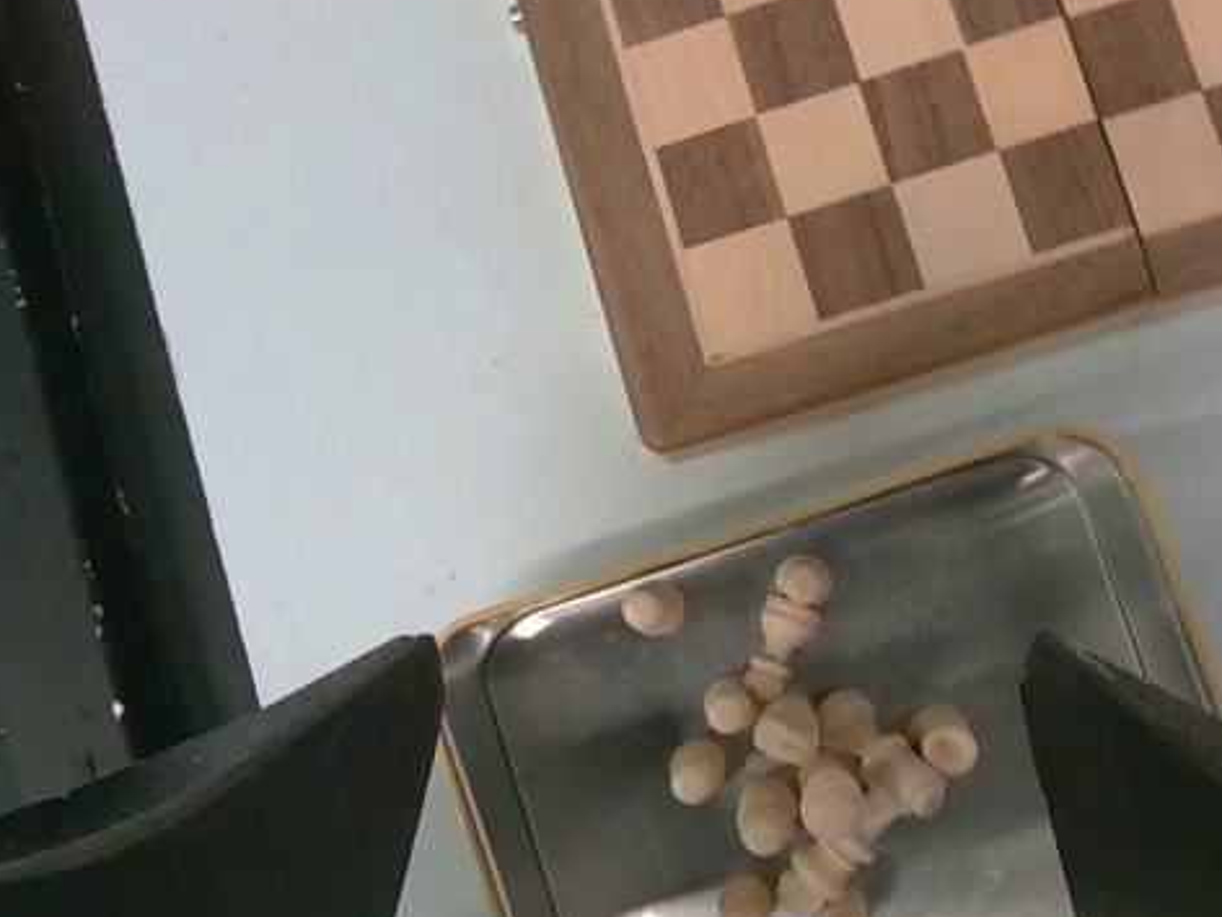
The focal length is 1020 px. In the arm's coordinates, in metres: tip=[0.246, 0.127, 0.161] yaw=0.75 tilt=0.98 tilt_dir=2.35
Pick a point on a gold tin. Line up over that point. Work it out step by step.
Gold tin: at (1075, 514)
Where the gripper would land: (753, 650)
Error right in the image ≈ 0.092 m
Error up in the image ≈ 0.039 m
Image right, in the arm's axes = (cos(yaw), sin(yaw)) = (cos(0.75), sin(0.75)) = (0.732, 0.682)
Image up, in the arm's axes = (-sin(yaw), cos(yaw)) = (-0.682, 0.732)
Move = error right * image right + error up * image up = 0.092 * (0.732, 0.682) + 0.039 * (-0.682, 0.732) = (0.041, 0.091) m
New position = tip + move = (0.246, 0.127) + (0.041, 0.091) = (0.287, 0.218) m
Distance to move = sqrt(0.041^2 + 0.091^2) = 0.100 m
Already lined up (within 0.02 m)? 0.100 >= 0.02, so no
